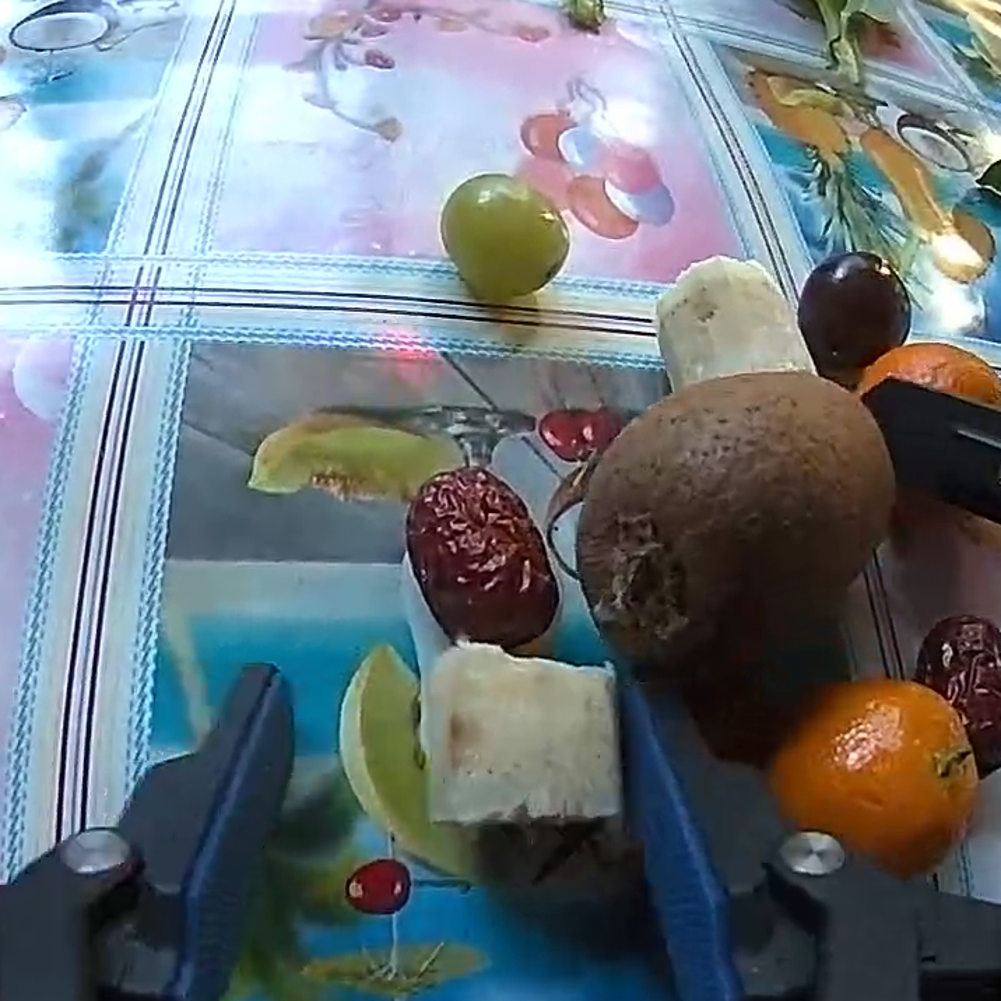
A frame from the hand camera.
Input: Would shifting the green grape at (501, 224) to the right, in the camera's view, reduce its clearance from the orange at (881, 773)?
Output: yes
Input: To place a cup beside the orange at (881, 773) on the side away from the green grape at (501, 224), should it go left or right of the orange at (881, 773) in the image?
Output: right
Input: If the gripper always grabs whichever remaining object is closest to the camera, would it grab the green grape at (501, 224) earlier than the orange at (881, 773)?
Output: no
Input: Would the camera flash's light be weaker by the time it reached the green grape at (501, 224) than at the orange at (881, 773)?
Output: yes
